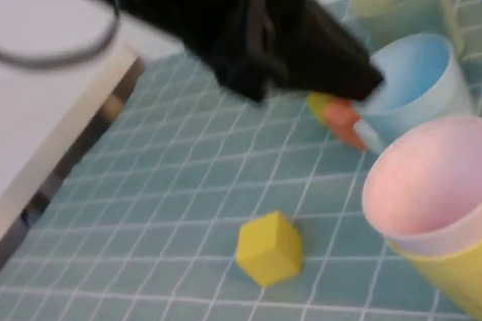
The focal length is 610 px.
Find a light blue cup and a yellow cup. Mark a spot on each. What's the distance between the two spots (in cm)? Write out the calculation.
Light blue cup: pixel (415, 103), depth: about 39.1 cm
Yellow cup: pixel (480, 276), depth: about 30.7 cm
Difference in the image plane: about 9.2 cm
Depth difference = 39.1 - 30.7 = 8.4 cm
Total distance = sqrt(difference in the image plane^2 + depth difference^2) = sqrt(9.2^2 + 8.4^2) = 12.5 cm
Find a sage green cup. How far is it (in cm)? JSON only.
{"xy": [408, 13], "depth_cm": 49.3}
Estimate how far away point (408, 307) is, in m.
0.391
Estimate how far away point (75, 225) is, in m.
0.718
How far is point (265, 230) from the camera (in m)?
0.460
